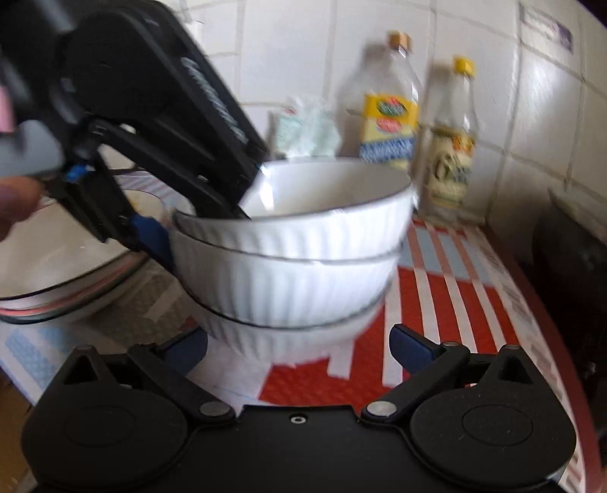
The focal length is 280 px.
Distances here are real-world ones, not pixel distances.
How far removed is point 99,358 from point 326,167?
6.87 inches

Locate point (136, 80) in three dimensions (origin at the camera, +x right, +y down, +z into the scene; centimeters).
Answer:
(-4.8, -5.5, 6.1)

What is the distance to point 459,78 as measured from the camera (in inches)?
10.79

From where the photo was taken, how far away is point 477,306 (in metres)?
0.221

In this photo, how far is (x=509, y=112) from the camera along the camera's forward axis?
0.301 m

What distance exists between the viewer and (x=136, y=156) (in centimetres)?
8.3

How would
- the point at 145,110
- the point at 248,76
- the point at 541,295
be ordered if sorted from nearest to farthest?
the point at 145,110, the point at 541,295, the point at 248,76

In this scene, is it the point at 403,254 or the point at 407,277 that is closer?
the point at 407,277

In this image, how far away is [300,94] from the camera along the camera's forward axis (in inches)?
15.10

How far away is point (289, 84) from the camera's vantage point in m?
0.378

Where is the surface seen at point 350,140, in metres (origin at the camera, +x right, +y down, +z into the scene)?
(0.078, -0.186, 0.393)

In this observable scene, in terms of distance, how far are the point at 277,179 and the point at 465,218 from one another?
0.357 m

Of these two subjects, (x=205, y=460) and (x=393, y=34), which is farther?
(x=393, y=34)

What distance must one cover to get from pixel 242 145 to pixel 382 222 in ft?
0.197

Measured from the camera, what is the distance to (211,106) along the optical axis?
0.246ft

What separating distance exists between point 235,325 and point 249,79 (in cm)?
42.4

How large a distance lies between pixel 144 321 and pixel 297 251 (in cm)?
14.4

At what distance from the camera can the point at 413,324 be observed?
201 mm

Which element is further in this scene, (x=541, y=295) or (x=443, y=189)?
(x=443, y=189)

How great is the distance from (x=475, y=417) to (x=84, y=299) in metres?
0.187

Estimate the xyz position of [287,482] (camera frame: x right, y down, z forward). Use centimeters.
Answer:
(-0.2, 3.7, 3.8)

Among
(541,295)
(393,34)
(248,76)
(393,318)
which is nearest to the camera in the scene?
(393,318)

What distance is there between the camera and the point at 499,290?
0.803 feet
